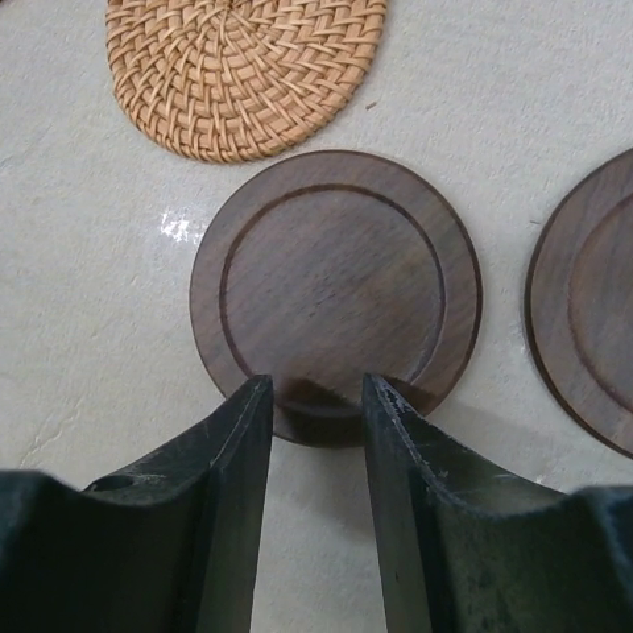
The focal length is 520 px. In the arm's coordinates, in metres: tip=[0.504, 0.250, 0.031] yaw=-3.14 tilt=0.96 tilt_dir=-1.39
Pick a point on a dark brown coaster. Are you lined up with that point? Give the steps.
Dark brown coaster: pixel (338, 273)
Where the gripper would land if lowered vertically: (323, 385)
Offset right in the picture ≈ 0.005 m
Offset up in the picture ≈ 0.034 m
Picture right, in the arm's axes = (cos(yaw), sin(yaw)) = (cos(-3.14), sin(-3.14)) = (-1.000, -0.002)
Picture up, in the arm's axes = (-sin(yaw), cos(yaw)) = (0.002, -1.000)
Move = offset right * picture right + offset up * picture up = 0.005 * (-1.000, -0.002) + 0.034 * (0.002, -1.000) = (-0.005, -0.034) m
Goal = tip + move = (0.504, 0.250) + (-0.005, -0.034) = (0.499, 0.216) m
Length of the move = sqrt((-0.005)^2 + (-0.034)^2) = 0.034 m
Lined up (within 0.02 m)? 0.034 >= 0.02, so no
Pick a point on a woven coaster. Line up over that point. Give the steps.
Woven coaster: pixel (223, 79)
Where the gripper would land if lowered vertically: (323, 385)
Offset right in the picture ≈ -0.033 m
Offset up in the picture ≈ 0.099 m
Picture right, in the arm's axes = (cos(yaw), sin(yaw)) = (cos(-3.14), sin(-3.14)) = (-1.000, -0.002)
Picture up, in the arm's axes = (-sin(yaw), cos(yaw)) = (0.002, -1.000)
Move = offset right * picture right + offset up * picture up = -0.033 * (-1.000, -0.002) + 0.099 * (0.002, -1.000) = (0.033, -0.099) m
Goal = tip + move = (0.504, 0.250) + (0.033, -0.099) = (0.537, 0.151) m
Length of the move = sqrt(0.033^2 + (-0.099)^2) = 0.104 m
Lined up before the move (within 0.02 m)? 0.104 >= 0.02, so no
